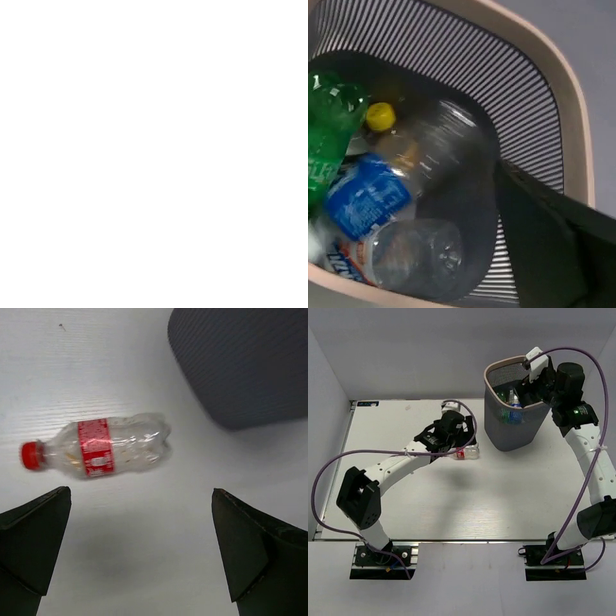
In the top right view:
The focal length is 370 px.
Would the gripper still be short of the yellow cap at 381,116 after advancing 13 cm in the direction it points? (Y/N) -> Y
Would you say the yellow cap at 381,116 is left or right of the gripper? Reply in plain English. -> For alignment with the yellow cap at 381,116, the direction of travel is left.
